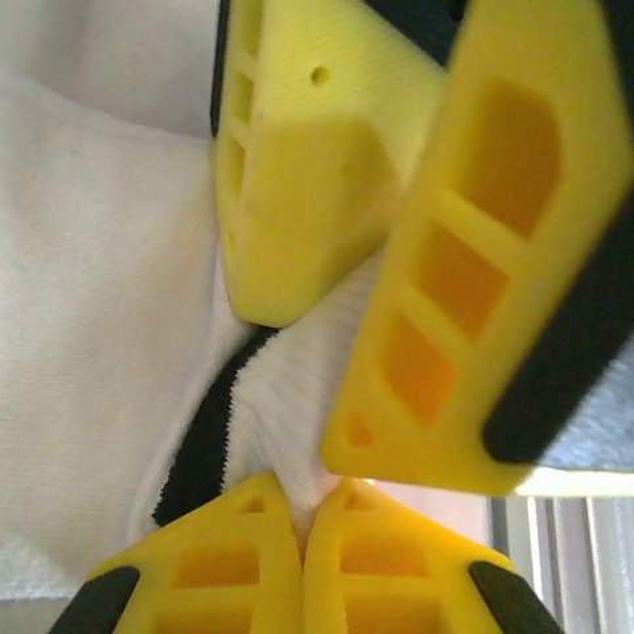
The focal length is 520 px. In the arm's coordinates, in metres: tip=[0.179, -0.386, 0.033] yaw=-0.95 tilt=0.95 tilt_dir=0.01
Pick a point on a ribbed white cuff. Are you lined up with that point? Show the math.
Ribbed white cuff: pixel (308, 383)
Spot straight below the gripper: (303, 509)
Gap right in the image ≈ -0.004 m
Gap up in the image ≈ 0.022 m
Image right, in the arm's axes = (cos(yaw), sin(yaw)) = (cos(-0.95), sin(-0.95)) = (0.582, -0.813)
Image up, in the arm's axes = (-sin(yaw), cos(yaw)) = (0.813, 0.582)
Move = gap right * image right + gap up * image up = -0.004 * (0.582, -0.813) + 0.022 * (0.813, 0.582) = (0.016, 0.016) m
Target = tip + move = (0.179, -0.386) + (0.016, 0.016) = (0.195, -0.370) m
Distance to move = sqrt(0.016^2 + 0.016^2) = 0.023 m
Lined up (within 0.02 m)? 0.023 >= 0.02, so no
